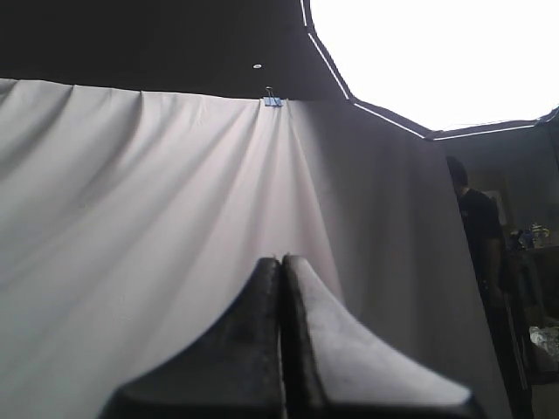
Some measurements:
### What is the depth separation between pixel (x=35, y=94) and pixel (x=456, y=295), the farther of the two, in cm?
28.2

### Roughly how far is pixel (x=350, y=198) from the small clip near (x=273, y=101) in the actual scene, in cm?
32.2

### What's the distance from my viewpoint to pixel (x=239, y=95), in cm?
108.0

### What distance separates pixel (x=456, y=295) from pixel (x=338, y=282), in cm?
37.1

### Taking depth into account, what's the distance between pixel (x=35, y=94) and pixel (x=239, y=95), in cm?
44.7

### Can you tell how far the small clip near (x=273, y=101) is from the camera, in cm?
109.3

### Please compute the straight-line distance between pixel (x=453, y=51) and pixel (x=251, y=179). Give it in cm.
50.9

